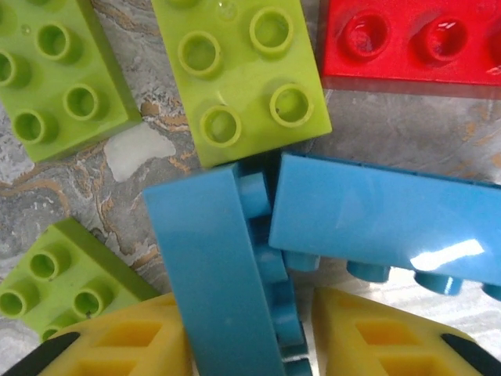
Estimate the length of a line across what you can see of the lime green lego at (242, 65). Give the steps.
Actual size ≈ 3.1 cm
Endpoints: (177, 85), (310, 46)
Size in pixels = √((310 − 177)² + (85 − 46)²) = 139 px
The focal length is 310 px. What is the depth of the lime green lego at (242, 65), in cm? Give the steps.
Depth = focal length × actual size / size in pixels = 310 × 3.1 / 139 = 6.9 cm
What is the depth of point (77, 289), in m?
0.090
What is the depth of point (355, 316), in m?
0.070
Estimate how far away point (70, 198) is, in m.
0.096
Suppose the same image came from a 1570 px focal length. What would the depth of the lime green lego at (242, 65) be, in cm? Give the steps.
Depth = focal length × actual size / size in pixels = 1570 × 3.1 / 139 = 35.0 cm
